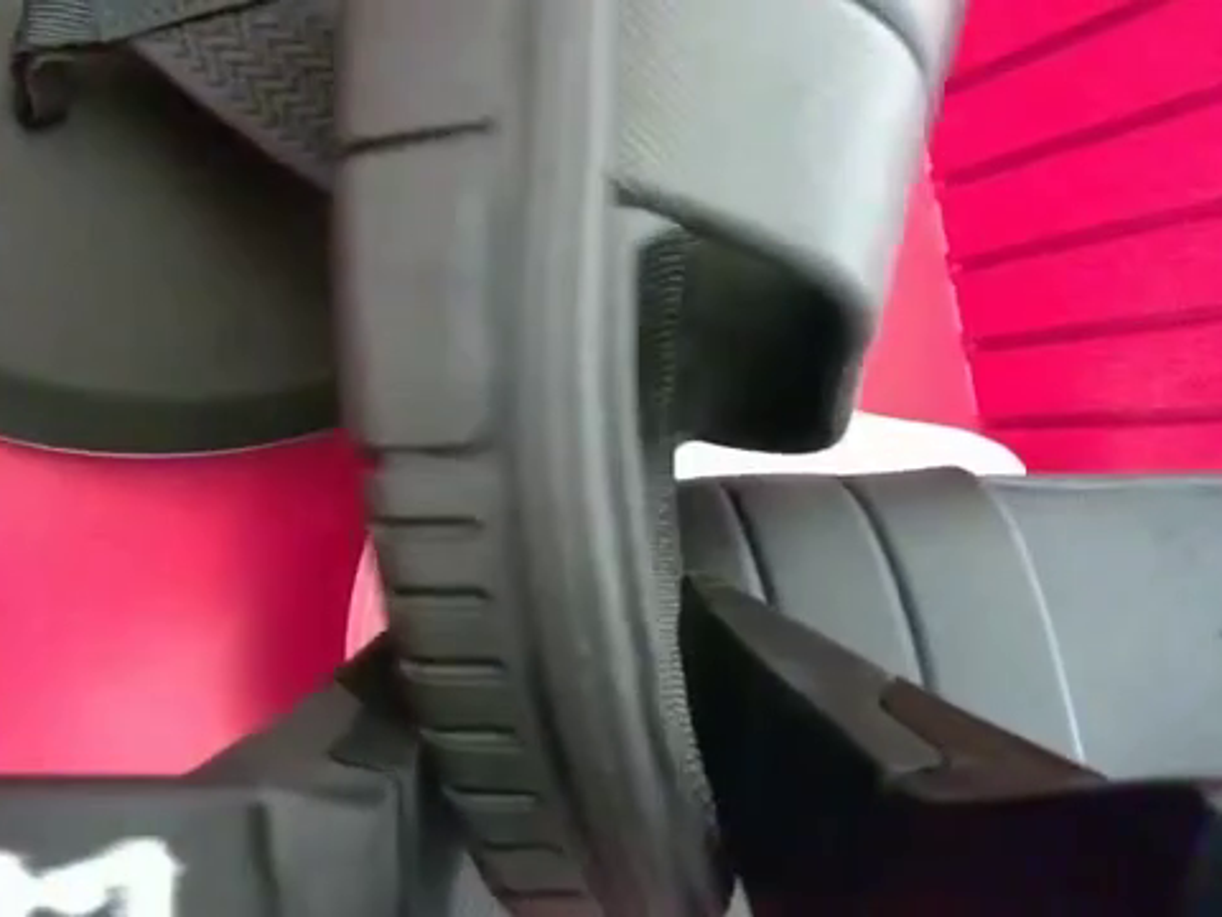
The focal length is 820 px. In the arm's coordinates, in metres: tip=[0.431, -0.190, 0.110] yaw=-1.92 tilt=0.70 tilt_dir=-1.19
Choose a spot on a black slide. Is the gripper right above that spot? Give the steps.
Black slide: pixel (523, 510)
Going straight down, the gripper lands at: (315, 573)
Gap right in the image ≈ -0.034 m, ignoring height (the point only appears right of the landing spot because of the viewpoint)
Gap up in the image ≈ 0.011 m
Image right, in the arm's axes = (cos(yaw), sin(yaw)) = (cos(-1.92), sin(-1.92)) = (-0.342, -0.940)
Image up, in the arm's axes = (-sin(yaw), cos(yaw)) = (0.940, -0.342)
Move = gap right * image right + gap up * image up = -0.034 * (-0.342, -0.940) + 0.011 * (0.940, -0.342) = (0.022, 0.028) m
Goal = tip + move = (0.431, -0.190) + (0.022, 0.028) = (0.453, -0.162) m
Length of the move = sqrt(0.022^2 + 0.028^2) = 0.036 m
Lined up (within 0.02 m)? 0.036 >= 0.02, so no
